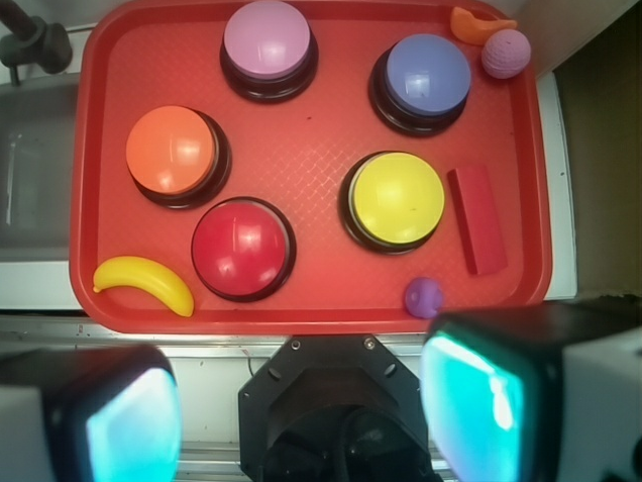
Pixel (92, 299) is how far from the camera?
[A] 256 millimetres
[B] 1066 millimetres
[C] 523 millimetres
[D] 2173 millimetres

[A]

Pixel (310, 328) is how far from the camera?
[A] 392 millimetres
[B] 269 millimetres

[B]

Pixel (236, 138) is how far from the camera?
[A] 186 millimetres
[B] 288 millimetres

[B]

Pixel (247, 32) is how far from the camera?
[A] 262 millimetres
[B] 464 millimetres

[A]

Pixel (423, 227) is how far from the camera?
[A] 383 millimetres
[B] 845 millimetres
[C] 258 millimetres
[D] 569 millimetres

[C]

